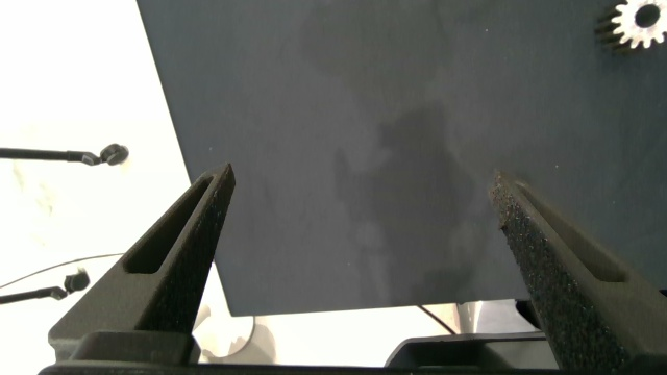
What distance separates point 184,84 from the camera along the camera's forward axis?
35.6cm

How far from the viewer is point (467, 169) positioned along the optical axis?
12.43 inches

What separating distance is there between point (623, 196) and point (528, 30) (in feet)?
0.54

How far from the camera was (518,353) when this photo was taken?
1.226ft

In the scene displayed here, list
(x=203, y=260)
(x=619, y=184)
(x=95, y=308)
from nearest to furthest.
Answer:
(x=95, y=308) → (x=203, y=260) → (x=619, y=184)

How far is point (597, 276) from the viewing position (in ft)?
0.28

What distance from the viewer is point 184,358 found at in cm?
6.2

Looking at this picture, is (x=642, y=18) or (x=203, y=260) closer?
(x=203, y=260)

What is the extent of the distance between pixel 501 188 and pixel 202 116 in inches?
12.70

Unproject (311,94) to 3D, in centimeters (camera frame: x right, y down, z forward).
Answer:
(-2.2, -9.1, 33.1)

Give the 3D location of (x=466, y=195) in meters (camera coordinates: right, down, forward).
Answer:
(0.127, 0.008, 0.321)

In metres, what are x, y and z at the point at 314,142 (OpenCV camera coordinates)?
(-0.019, -0.045, 0.342)

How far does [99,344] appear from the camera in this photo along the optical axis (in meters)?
0.06

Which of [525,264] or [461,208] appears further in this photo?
[461,208]

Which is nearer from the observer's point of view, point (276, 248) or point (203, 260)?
point (203, 260)

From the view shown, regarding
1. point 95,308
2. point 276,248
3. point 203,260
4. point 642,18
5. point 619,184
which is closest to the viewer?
point 95,308

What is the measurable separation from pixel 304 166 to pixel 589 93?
10.22 inches

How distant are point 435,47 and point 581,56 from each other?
0.384ft

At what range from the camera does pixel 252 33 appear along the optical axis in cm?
32.9

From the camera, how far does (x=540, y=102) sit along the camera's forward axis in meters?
0.29

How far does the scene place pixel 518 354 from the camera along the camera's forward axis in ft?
1.23

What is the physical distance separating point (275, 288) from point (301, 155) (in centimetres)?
15.9

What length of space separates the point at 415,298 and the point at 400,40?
0.845ft
